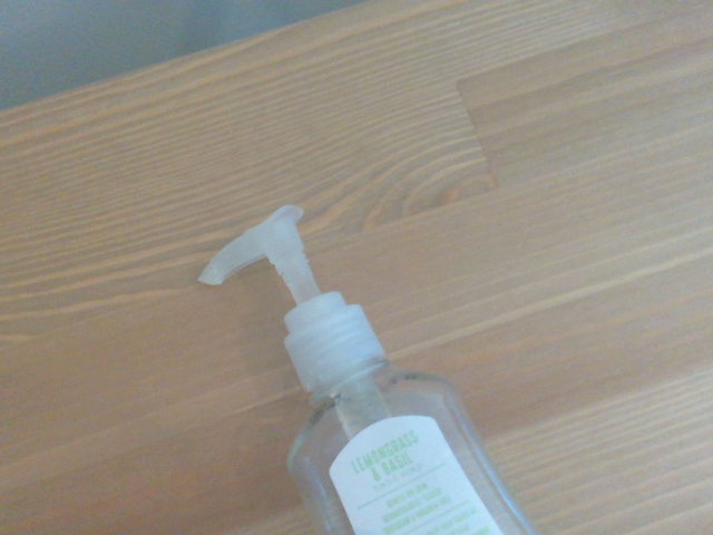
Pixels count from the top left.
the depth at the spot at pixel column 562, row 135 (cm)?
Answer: 25.1
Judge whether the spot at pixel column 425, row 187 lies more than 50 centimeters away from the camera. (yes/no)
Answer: No.
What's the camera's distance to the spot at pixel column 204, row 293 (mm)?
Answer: 239
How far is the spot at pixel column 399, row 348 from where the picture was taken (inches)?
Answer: 9.1
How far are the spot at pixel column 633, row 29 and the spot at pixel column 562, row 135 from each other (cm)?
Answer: 5.4
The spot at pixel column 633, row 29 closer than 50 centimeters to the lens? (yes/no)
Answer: Yes.
